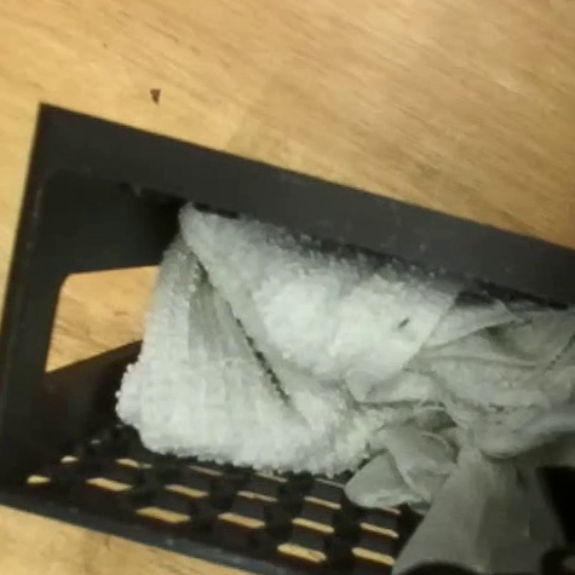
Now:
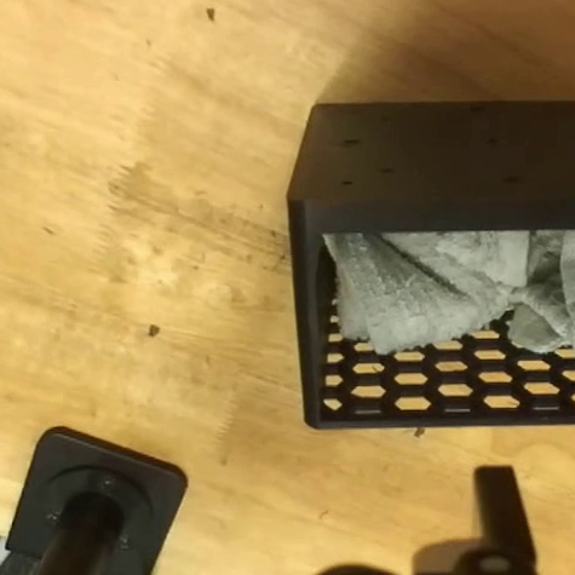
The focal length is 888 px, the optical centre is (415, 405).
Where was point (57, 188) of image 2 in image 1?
out of view
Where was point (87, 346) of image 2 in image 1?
out of view
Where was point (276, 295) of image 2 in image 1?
hidden
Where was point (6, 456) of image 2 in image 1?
out of view
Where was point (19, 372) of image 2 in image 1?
out of view
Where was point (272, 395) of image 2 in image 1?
out of view
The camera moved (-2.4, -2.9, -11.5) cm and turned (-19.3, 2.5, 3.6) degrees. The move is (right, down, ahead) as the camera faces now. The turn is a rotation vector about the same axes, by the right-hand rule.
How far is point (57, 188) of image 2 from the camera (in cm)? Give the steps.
Same point in image 1: out of view, so can't triangulate
Depth by eye ~ 38.3 cm
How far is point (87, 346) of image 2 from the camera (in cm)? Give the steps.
Same point in image 1: out of view, so can't triangulate
Depth by eye ~ 42.1 cm
